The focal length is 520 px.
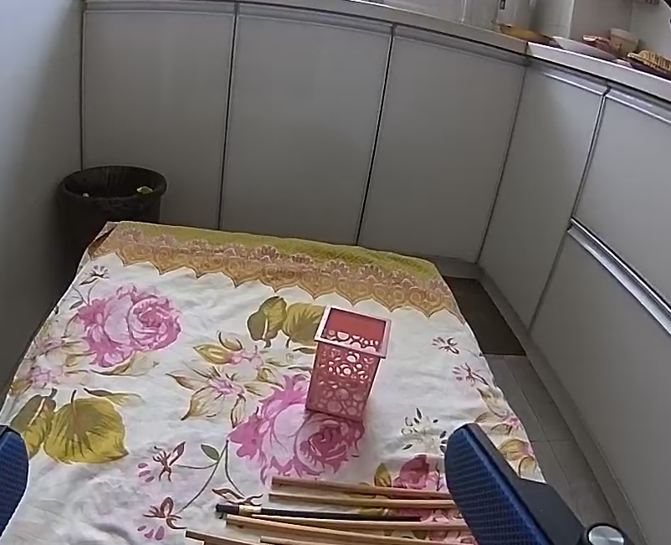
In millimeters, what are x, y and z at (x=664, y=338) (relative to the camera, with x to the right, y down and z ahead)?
(604, 110, 790)

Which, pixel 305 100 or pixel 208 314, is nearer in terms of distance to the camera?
pixel 208 314

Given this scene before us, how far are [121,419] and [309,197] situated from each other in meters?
1.004

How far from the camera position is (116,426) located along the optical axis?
482mm

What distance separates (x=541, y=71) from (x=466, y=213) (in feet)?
1.574

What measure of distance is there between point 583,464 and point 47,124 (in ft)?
4.613

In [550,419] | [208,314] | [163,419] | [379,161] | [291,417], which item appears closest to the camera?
[163,419]

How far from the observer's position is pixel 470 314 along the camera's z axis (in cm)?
147.0

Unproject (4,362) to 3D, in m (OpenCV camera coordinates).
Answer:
(-0.644, 0.177, 0.854)

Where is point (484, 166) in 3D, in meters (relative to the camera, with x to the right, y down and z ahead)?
(0.439, -0.305, 1.442)

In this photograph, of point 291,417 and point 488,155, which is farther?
point 488,155

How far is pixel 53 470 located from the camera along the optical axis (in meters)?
0.405

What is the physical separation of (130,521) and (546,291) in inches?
42.81

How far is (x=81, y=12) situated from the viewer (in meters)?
1.073

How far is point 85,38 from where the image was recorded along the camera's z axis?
1.110m

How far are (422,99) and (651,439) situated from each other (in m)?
0.991

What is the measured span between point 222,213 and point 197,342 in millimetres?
818

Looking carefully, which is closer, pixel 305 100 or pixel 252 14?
pixel 252 14

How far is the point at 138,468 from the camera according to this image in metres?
0.444

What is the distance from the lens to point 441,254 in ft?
5.159

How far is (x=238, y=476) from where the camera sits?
0.468m

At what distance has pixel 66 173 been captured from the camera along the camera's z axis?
45.25 inches

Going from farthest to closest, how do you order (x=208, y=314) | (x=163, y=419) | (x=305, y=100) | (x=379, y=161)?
(x=379, y=161), (x=305, y=100), (x=208, y=314), (x=163, y=419)
